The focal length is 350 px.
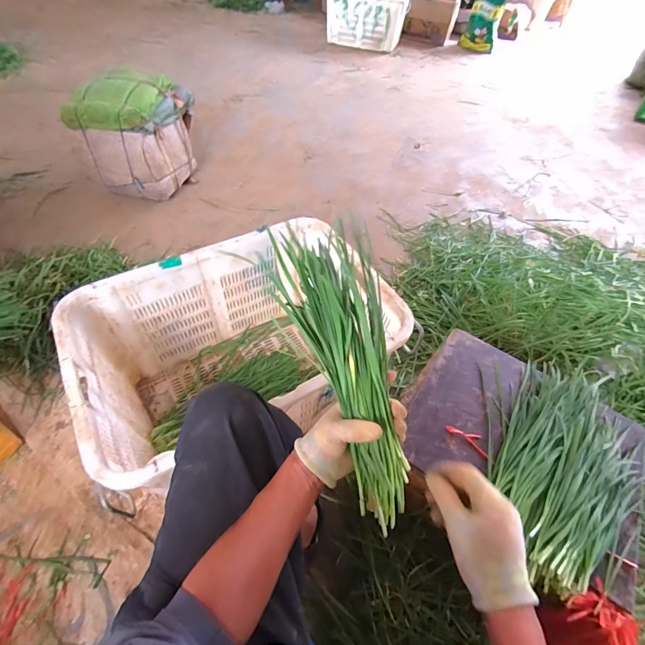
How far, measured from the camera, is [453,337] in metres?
0.852

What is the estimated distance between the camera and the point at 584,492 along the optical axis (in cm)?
61.0

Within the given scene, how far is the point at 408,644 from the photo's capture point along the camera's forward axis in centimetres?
64.6

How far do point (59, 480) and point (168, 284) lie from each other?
0.529 m

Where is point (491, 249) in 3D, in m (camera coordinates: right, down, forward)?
(0.657, -0.282, 1.365)

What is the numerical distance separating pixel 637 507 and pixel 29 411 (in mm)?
1395

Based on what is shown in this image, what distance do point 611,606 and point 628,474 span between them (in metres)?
0.234

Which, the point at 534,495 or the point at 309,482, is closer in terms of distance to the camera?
the point at 309,482

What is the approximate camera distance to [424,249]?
1.423 metres

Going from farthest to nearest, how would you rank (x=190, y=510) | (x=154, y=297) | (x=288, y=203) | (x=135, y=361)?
1. (x=288, y=203)
2. (x=135, y=361)
3. (x=154, y=297)
4. (x=190, y=510)

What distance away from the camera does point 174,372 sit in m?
1.047

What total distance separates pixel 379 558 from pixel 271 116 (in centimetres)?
217.5

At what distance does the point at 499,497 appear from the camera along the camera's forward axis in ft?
1.196

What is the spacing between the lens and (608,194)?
176.7cm

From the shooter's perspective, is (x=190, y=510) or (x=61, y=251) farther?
(x=61, y=251)

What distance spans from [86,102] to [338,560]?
65.14 inches

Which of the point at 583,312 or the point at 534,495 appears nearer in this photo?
the point at 534,495

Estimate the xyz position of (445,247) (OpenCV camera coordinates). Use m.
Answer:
(0.494, -0.300, 1.408)

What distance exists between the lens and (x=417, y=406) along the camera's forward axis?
735 mm

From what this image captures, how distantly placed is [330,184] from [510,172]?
971mm

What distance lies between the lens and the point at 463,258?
1.328m

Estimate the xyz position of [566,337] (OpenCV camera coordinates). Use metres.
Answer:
(0.726, 0.045, 1.043)

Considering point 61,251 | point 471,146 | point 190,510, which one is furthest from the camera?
point 471,146
